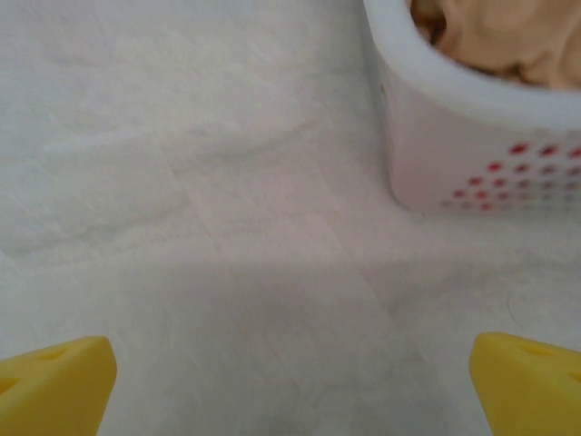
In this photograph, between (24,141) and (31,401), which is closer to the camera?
(31,401)

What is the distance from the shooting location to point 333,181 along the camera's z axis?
0.21m

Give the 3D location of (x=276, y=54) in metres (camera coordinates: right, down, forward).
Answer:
(-0.008, -0.126, 0.271)

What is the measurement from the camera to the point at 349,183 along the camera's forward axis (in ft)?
0.68

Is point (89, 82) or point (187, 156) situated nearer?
point (187, 156)

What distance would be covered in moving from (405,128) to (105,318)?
6.02 inches

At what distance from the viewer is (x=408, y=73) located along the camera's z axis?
101mm

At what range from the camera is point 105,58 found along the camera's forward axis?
25.9cm

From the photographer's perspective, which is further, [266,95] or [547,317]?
[266,95]

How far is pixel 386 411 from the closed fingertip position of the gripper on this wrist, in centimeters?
7.8

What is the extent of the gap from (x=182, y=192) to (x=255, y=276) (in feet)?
0.21

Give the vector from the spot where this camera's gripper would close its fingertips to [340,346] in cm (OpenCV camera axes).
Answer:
(2.3, 2.1, 6.4)

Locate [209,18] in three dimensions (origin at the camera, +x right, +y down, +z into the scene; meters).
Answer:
(-0.064, -0.167, 0.294)

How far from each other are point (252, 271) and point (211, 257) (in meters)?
0.02

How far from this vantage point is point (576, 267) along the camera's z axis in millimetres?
184

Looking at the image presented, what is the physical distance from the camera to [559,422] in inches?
2.54

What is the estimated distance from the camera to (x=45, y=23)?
0.28 meters

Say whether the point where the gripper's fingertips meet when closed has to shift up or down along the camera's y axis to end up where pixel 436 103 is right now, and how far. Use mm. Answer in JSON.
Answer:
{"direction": "up", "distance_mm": 68}

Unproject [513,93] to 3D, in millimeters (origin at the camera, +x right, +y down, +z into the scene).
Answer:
(59, -33, 92)

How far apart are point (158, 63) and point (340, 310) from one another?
21.8 centimetres

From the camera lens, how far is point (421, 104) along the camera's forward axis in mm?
115

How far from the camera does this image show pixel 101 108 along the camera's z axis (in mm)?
232

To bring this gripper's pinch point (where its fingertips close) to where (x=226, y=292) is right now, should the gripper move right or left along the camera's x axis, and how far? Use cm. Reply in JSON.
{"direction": "left", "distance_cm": 3.0}

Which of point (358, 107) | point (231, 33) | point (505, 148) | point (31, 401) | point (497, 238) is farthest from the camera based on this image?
point (231, 33)

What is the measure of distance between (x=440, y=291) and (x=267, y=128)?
5.46 inches

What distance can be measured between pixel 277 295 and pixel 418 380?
71mm

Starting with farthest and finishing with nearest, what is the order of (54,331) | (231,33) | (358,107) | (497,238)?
1. (231,33)
2. (358,107)
3. (497,238)
4. (54,331)
